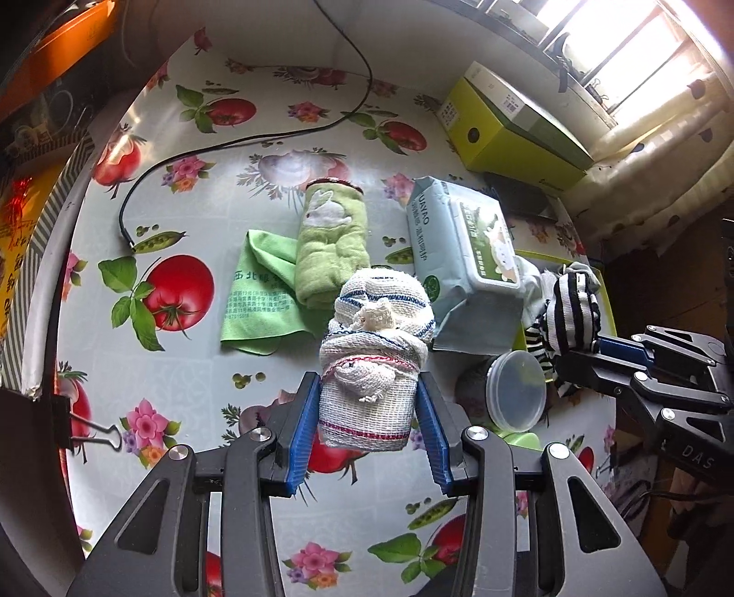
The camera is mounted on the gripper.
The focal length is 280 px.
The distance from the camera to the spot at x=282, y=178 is 0.263m.
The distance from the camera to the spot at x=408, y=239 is 0.287m.
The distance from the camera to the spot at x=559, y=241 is 0.406m.
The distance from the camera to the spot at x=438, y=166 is 0.350m.
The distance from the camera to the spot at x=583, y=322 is 0.108m.
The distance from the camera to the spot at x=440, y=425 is 0.083m.
